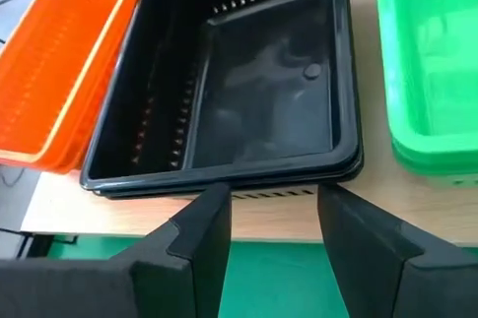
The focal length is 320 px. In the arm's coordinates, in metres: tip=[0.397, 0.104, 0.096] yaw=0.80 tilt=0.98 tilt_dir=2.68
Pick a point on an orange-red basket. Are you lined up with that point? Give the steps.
Orange-red basket: pixel (24, 124)
Where the gripper would land, going straight down: (274, 199)
Offset right in the image ≈ -0.197 m
Offset up in the image ≈ 0.096 m
Image right, in the arm's axes = (cos(yaw), sin(yaw)) = (cos(0.80), sin(0.80)) = (0.697, 0.717)
Image up, in the arm's axes = (-sin(yaw), cos(yaw)) = (-0.717, 0.697)
Move = offset right × image right + offset up × image up = -0.197 × (0.697, 0.717) + 0.096 × (-0.717, 0.697) = (-0.206, -0.074) m
Target = tip + move = (0.397, 0.104) + (-0.206, -0.074) = (0.191, 0.030) m
Length of the move = √((-0.206)² + (-0.074)²) = 0.219 m
Lined up (within 0.02 m)? 0.219 ≥ 0.02, so no
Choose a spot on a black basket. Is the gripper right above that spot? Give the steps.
Black basket: pixel (230, 109)
Where the gripper would land, going straight down: (274, 199)
Offset right in the image ≈ -0.041 m
Offset up in the image ≈ 0.083 m
Image right, in the arm's axes = (cos(yaw), sin(yaw)) = (cos(0.80), sin(0.80)) = (0.697, 0.717)
Image up, in the arm's axes = (-sin(yaw), cos(yaw)) = (-0.717, 0.697)
Move = offset right × image right + offset up × image up = -0.041 × (0.697, 0.717) + 0.083 × (-0.717, 0.697) = (-0.088, 0.028) m
Target = tip + move = (0.397, 0.104) + (-0.088, 0.028) = (0.309, 0.132) m
Length of the move = √((-0.088)² + 0.028²) = 0.092 m
Lined up (within 0.02 m)? 0.092 ≥ 0.02, so no
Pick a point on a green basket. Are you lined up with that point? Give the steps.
Green basket: pixel (469, 13)
Where the gripper would land, going straight down: (274, 199)
Offset right in the image ≈ 0.093 m
Offset up in the image ≈ 0.096 m
Image right, in the arm's axes = (cos(yaw), sin(yaw)) = (cos(0.80), sin(0.80)) = (0.697, 0.717)
Image up, in the arm's axes = (-sin(yaw), cos(yaw)) = (-0.717, 0.697)
Move = offset right × image right + offset up × image up = 0.093 × (0.697, 0.717) + 0.096 × (-0.717, 0.697) = (-0.004, 0.134) m
Target = tip + move = (0.397, 0.104) + (-0.004, 0.134) = (0.393, 0.238) m
Length of the move = √((-0.004)² + 0.134²) = 0.134 m
Lined up (within 0.02 m)? 0.134 ≥ 0.02, so no
